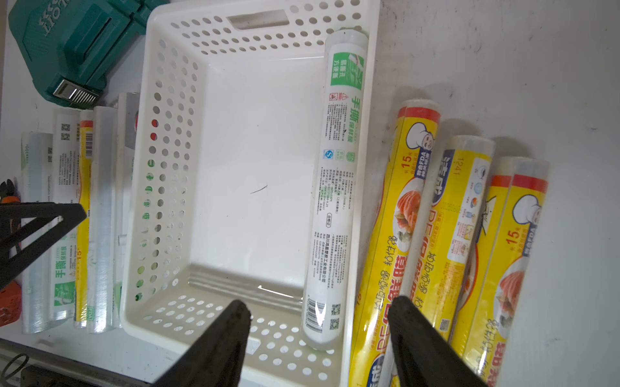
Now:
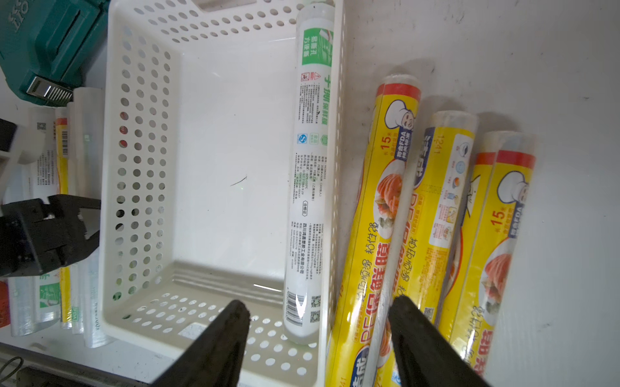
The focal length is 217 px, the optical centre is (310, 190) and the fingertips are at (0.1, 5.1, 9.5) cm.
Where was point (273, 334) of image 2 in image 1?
[292, 340]
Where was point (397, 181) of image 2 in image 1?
[416, 197]
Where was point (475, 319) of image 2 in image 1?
[489, 332]
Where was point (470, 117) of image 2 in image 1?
[488, 143]
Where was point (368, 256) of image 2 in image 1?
[387, 267]
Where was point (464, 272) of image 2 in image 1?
[479, 287]
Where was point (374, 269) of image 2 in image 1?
[391, 280]
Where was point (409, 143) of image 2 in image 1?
[428, 162]
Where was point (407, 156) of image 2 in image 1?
[425, 175]
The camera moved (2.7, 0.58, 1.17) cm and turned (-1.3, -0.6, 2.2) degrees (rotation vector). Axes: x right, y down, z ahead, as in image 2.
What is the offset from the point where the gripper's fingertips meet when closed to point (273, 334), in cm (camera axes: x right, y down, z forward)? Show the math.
Same point in image 1: (292, 340)
Lens distortion: small
With the camera's turn undone = (292, 340) rotated by (1.3, 0.6, -2.2) degrees = (300, 333)
Disparity in x = 300 - 273 = 27 px
Pixels from centre = 300 - 310 = -10 px
Depth = (focal length * move right - pixels from centre * move ahead) / disparity = (217 * 2.7 - (-10) * 1.17) / 27 = (585.9 - (-11.7)) / 27 = 597.6 / 27 = 22.1 cm
Right of the camera ~ -3.7 cm
Down from the camera ~ 13.7 cm
Offset = (right, down, depth) - fingertips = (-3.7, 13.7, 22.1) - (0.1, 5.1, 9.5) = (-3.8, 8.6, 12.6) cm
Is that point where the fingertips would close? no
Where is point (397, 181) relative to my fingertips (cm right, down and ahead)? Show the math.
Same point in image 1: (416, 197)
Lens distortion: small
With the camera's turn undone = (416, 197) rotated by (1.3, 0.6, -2.2) degrees = (419, 188)
Disparity in x = 419 - 397 = 22 px
Pixels from centre = 419 - 310 = 109 px
Depth = (focal length * move right - pixels from centre * move ahead) / disparity = (217 * 2.7 - 109 * 1.17) / 22 = (585.9 - 127.53) / 22 = 458.37 / 22 = 20.8 cm
Right of the camera = (x - centre x) * depth / focal length = (397 - 310) * 20.8 / 217 = 8.3 cm
Down from the camera = (y - centre y) * depth / focal length = (181 - 190) * 20.8 / 217 = -0.9 cm
Offset = (right, down, depth) - fingertips = (8.3, -0.9, 20.8) - (0.1, 5.1, 9.5) = (8.2, -6.0, 11.3) cm
Is that point where the fingertips would close? no
